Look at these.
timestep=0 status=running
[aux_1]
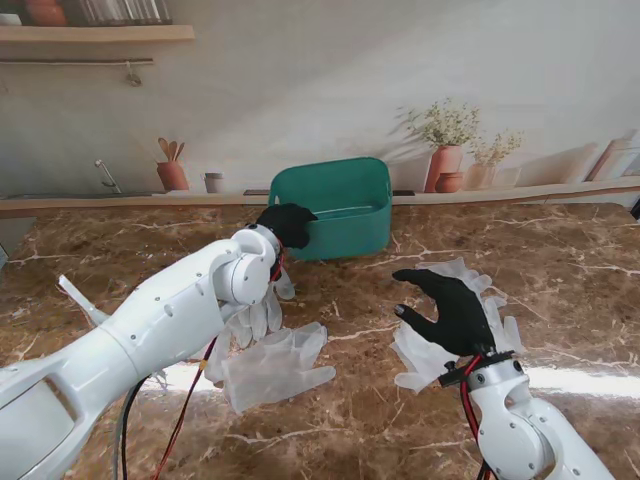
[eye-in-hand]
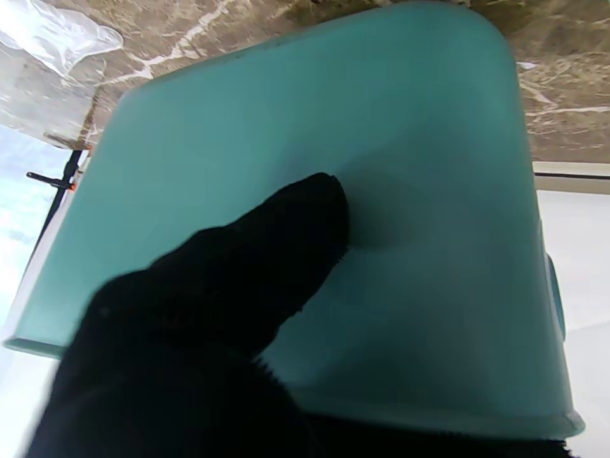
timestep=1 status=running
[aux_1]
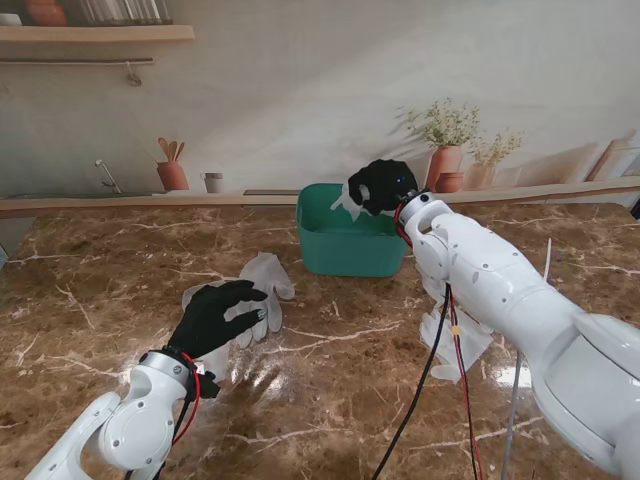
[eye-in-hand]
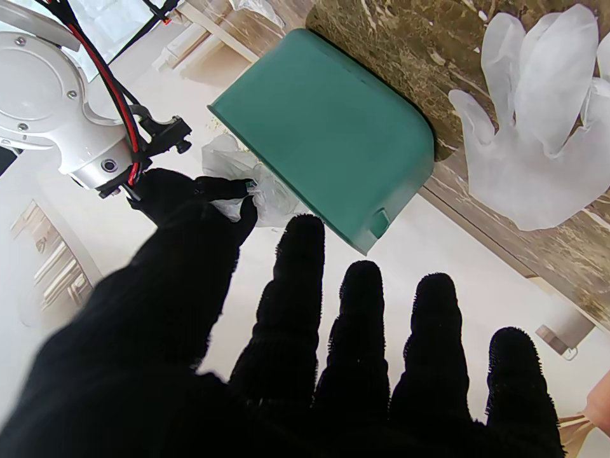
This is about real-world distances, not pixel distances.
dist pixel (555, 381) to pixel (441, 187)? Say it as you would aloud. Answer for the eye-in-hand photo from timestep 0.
six centimetres
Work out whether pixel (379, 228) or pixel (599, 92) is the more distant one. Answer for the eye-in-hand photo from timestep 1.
pixel (379, 228)
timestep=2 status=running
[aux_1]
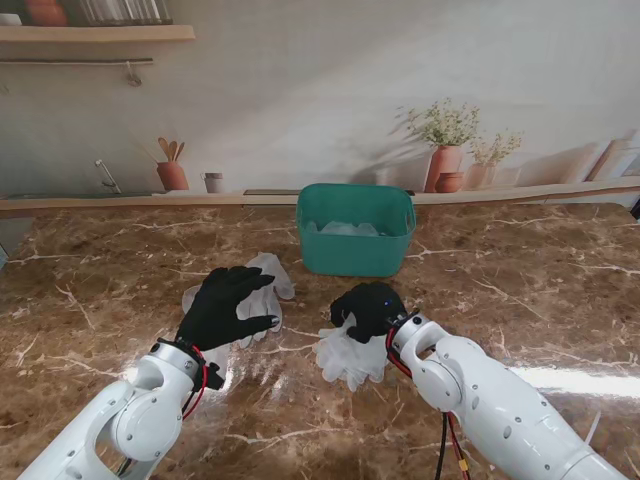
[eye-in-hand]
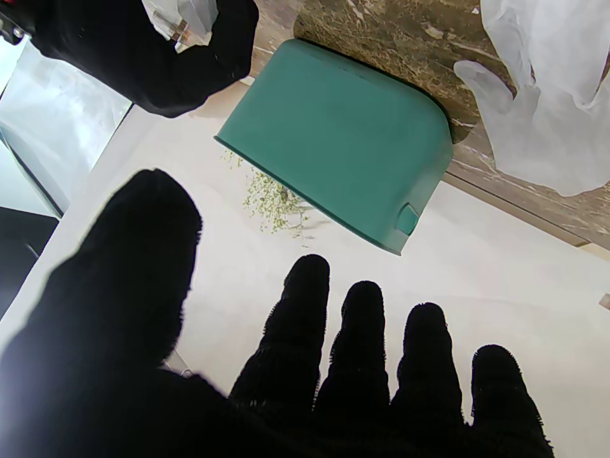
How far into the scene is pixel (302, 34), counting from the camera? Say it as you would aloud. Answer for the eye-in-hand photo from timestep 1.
forty centimetres
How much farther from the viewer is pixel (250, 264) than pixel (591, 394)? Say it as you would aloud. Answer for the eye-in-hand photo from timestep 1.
thirty centimetres
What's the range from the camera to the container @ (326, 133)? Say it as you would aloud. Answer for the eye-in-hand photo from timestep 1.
thirty-six centimetres
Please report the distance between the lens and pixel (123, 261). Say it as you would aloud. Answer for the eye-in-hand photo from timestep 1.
eighty-eight centimetres
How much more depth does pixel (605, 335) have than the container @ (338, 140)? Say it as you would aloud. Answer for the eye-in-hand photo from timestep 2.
eleven centimetres
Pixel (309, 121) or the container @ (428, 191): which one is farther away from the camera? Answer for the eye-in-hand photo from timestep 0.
pixel (309, 121)
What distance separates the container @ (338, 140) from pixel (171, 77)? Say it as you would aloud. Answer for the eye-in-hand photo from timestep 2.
seventeen centimetres
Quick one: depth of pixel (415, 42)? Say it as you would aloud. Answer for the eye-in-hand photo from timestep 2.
twenty-six centimetres
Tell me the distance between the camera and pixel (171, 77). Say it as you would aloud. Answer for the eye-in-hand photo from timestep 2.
twenty-two centimetres
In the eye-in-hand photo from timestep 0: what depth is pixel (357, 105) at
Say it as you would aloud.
thirteen centimetres
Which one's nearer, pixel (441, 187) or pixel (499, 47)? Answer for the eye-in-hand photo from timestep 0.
pixel (441, 187)
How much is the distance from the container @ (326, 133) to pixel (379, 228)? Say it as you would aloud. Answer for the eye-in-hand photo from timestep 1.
thirteen centimetres
